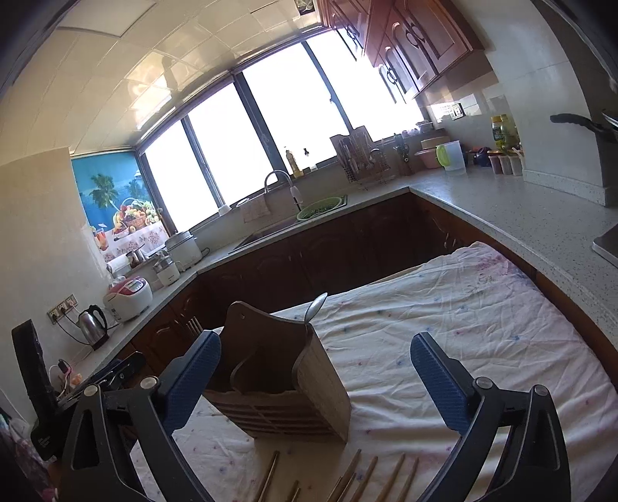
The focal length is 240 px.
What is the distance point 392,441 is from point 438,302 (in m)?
0.25

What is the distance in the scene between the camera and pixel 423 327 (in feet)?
1.10

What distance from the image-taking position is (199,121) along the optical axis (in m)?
1.76

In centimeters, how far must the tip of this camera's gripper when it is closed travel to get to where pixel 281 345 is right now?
12.7

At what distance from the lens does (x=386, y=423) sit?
0.22 m

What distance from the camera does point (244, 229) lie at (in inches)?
75.69

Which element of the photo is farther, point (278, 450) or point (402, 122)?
point (402, 122)

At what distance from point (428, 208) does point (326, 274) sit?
2.263 ft

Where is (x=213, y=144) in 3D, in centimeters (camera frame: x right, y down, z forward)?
(-92.9, -111.2, 185.1)

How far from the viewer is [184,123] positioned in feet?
5.74

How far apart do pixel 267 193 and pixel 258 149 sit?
452 millimetres

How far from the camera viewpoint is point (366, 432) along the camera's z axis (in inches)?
8.82

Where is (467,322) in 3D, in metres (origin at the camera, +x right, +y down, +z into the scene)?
(0.231, 0.086, 0.298)

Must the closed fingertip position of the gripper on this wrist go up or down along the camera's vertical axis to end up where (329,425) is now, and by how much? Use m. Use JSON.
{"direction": "down", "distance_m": 0.128}

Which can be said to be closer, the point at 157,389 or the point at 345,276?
the point at 157,389

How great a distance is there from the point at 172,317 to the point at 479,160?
73.63 inches

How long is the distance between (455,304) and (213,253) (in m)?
1.86

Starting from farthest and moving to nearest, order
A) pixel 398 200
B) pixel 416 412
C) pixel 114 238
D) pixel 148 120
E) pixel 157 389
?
1. pixel 148 120
2. pixel 114 238
3. pixel 398 200
4. pixel 416 412
5. pixel 157 389

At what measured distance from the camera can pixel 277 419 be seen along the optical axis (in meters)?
0.22

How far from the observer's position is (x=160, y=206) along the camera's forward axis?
81.76 inches

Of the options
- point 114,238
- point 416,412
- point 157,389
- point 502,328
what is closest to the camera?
point 157,389

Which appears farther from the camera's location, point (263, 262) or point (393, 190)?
point (263, 262)

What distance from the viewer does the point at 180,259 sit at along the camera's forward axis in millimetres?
1709

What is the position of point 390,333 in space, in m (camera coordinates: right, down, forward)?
(0.124, 0.111, 0.361)

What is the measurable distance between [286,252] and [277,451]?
1.16 metres

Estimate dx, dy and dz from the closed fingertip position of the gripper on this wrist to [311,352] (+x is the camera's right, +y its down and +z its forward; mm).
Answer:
(-3, 45, 83)

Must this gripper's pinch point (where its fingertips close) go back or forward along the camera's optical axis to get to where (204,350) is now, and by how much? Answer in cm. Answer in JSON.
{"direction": "back", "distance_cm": 3.5}
